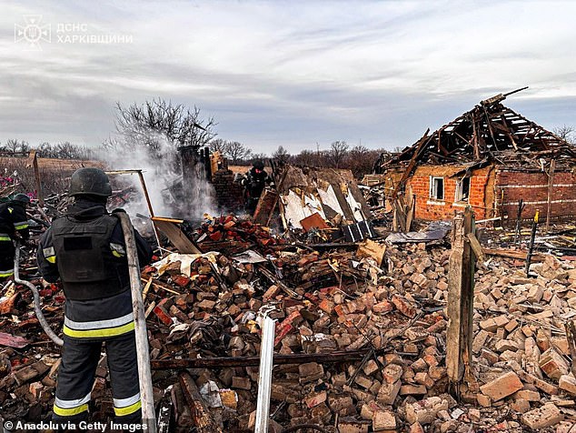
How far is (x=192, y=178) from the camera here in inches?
501

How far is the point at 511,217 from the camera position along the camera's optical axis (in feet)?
48.7

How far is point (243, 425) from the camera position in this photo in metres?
3.50

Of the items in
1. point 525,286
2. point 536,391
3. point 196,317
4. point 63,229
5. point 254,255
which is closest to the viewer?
point 63,229

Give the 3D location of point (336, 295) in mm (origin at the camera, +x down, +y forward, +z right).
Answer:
(1321, 6434, 817)

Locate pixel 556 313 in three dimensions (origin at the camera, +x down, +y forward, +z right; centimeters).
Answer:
(136, 540, 379)

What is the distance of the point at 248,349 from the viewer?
4.60 m

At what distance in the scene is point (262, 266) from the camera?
7402 millimetres

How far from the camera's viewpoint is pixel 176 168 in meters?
13.3

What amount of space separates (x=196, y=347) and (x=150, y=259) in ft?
5.44

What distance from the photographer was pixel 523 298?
595 cm

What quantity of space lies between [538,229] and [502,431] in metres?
13.1

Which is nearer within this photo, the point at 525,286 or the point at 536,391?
the point at 536,391

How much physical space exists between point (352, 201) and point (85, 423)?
378 inches

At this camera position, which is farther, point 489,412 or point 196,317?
point 196,317

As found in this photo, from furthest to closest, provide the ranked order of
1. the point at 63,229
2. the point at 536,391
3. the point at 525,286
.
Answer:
the point at 525,286 > the point at 536,391 > the point at 63,229

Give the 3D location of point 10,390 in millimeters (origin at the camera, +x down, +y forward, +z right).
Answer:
(1758, 3869, -2805)

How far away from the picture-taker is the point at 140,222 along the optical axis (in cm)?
968

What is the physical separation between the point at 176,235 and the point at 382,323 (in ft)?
13.9

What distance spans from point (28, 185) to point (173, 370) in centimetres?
2084

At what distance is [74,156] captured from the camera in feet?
112

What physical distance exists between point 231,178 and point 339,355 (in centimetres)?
991
